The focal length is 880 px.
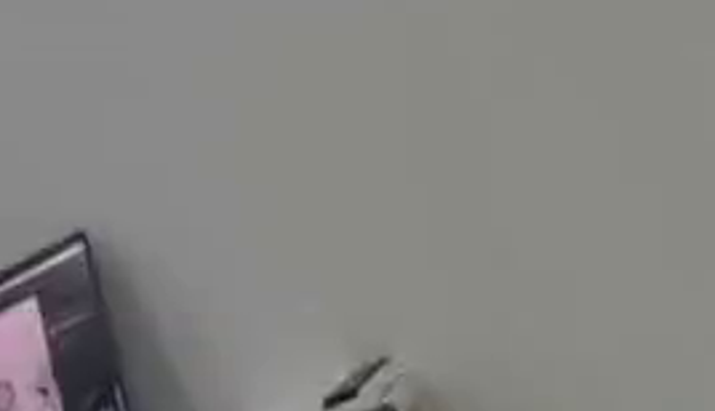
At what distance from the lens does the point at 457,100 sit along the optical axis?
0.72m

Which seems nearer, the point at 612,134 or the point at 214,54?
the point at 612,134

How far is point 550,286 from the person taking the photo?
0.72 metres

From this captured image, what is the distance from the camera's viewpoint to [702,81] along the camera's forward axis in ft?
2.10

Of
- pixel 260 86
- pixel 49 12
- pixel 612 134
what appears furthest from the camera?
pixel 49 12

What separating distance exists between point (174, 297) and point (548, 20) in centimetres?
42.8

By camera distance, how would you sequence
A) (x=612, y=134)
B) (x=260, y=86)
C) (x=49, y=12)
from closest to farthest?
1. (x=612, y=134)
2. (x=260, y=86)
3. (x=49, y=12)

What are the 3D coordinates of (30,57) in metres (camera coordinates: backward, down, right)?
(-0.876, -0.136, -0.292)

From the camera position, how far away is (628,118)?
26.35 inches

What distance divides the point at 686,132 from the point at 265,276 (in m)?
0.39

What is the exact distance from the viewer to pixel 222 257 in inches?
32.78

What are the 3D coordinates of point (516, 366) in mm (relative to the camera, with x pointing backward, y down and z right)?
(-740, 138, 136)

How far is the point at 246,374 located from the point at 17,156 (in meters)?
0.30

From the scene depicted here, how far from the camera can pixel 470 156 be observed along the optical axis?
0.73 m

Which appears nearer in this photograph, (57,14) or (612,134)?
(612,134)

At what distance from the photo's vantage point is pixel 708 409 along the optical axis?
0.68 metres

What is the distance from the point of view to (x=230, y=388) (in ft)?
2.79

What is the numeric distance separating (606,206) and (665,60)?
4.93 inches

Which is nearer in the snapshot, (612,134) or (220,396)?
(612,134)

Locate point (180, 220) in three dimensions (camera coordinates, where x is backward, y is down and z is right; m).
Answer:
(-0.844, 0.013, -0.155)

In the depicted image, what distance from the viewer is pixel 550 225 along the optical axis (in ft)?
2.32

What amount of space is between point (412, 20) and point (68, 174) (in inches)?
14.44

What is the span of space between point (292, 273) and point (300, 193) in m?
0.07
